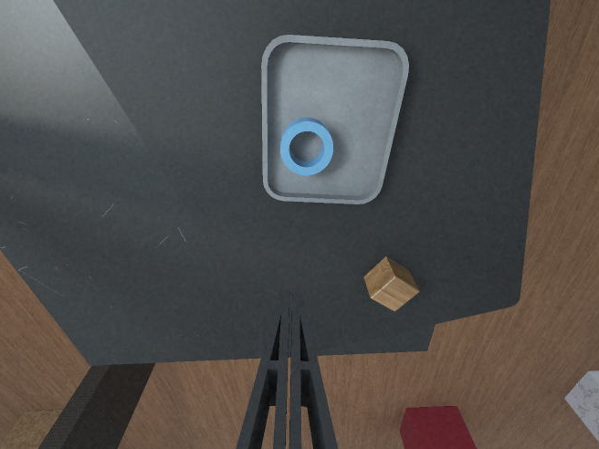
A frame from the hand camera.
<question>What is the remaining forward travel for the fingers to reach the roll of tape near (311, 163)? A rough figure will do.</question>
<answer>20 centimeters</answer>
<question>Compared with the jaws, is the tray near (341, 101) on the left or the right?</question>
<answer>Right</answer>
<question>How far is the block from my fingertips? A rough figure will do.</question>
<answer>25 centimeters</answer>
